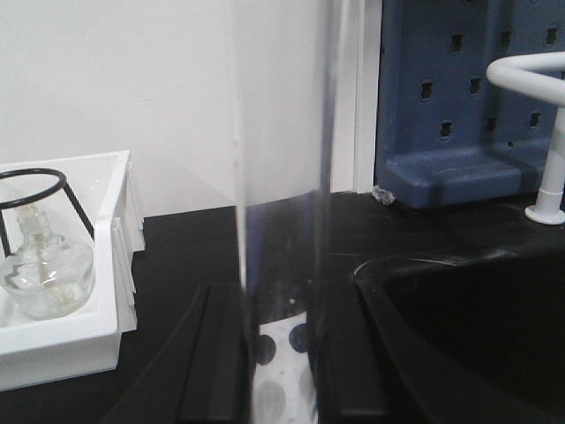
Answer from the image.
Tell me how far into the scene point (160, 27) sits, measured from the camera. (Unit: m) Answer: Estimated at 0.500 meters.
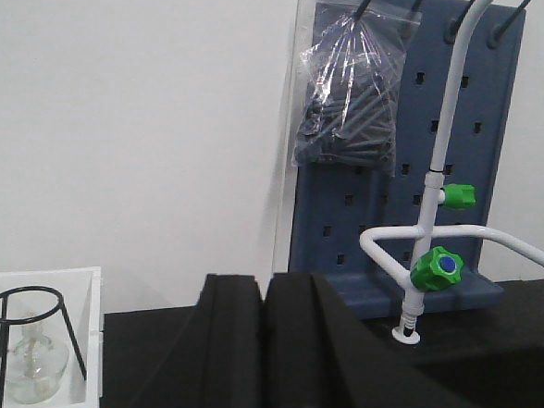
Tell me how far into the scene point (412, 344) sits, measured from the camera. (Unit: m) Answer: Estimated at 0.739 meters.
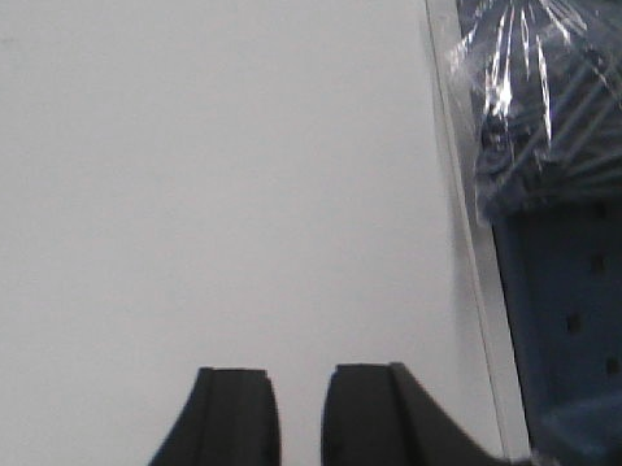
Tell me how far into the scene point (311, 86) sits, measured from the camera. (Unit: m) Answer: Estimated at 0.644 meters.
